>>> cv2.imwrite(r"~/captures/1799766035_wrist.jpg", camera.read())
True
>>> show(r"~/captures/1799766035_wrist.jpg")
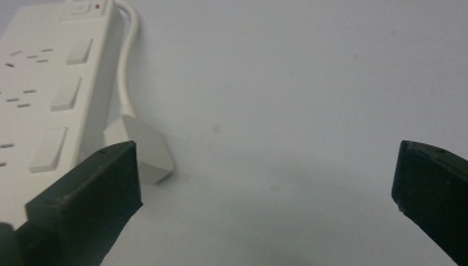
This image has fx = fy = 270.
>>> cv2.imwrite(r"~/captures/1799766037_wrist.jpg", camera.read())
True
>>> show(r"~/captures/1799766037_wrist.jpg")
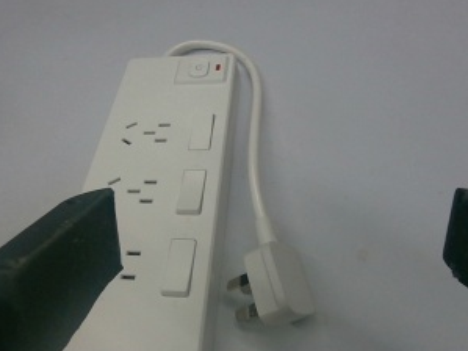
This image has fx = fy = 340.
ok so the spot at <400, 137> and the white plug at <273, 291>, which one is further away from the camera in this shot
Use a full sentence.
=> Between the spot at <400, 137> and the white plug at <273, 291>, the greater distance from the camera belongs to the spot at <400, 137>.
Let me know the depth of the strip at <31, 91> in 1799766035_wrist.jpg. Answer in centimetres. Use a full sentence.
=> The z-distance from the camera to the strip at <31, 91> in 1799766035_wrist.jpg is 19.0 centimeters.
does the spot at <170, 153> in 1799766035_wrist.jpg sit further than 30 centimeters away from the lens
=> No.
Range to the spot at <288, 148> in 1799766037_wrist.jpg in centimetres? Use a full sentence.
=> The camera sees the spot at <288, 148> in 1799766037_wrist.jpg at a depth of 23.5 centimeters.
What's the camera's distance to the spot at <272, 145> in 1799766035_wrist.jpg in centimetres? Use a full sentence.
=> Along the camera's viewing axis, the spot at <272, 145> in 1799766035_wrist.jpg is 18.4 centimeters out.
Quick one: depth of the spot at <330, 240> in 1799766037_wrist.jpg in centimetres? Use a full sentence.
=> The spot at <330, 240> in 1799766037_wrist.jpg appears at a camera distance of 19.6 centimeters.
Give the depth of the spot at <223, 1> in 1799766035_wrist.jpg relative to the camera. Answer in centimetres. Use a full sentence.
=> Seen from the camera, the spot at <223, 1> in 1799766035_wrist.jpg lies at a depth of 28.6 centimeters.
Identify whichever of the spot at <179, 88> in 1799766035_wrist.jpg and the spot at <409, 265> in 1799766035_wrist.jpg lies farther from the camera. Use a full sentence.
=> Given the spot at <179, 88> in 1799766035_wrist.jpg and the spot at <409, 265> in 1799766035_wrist.jpg, the farther one from the lens is the spot at <179, 88> in 1799766035_wrist.jpg.
